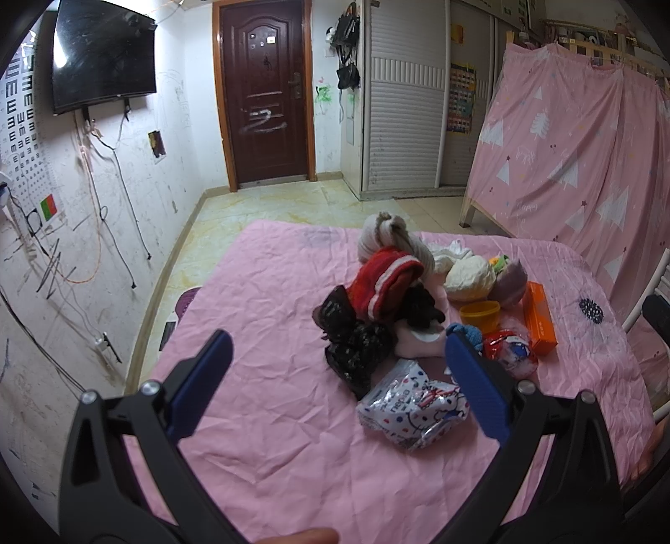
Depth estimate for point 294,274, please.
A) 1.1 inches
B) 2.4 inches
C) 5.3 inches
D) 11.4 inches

D)

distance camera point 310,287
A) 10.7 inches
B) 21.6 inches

A)

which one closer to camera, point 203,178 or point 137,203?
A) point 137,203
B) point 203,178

A)

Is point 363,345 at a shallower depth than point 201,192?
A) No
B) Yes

B)

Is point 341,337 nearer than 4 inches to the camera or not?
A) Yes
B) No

B)

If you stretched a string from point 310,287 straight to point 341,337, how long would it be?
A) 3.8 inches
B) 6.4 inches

A)

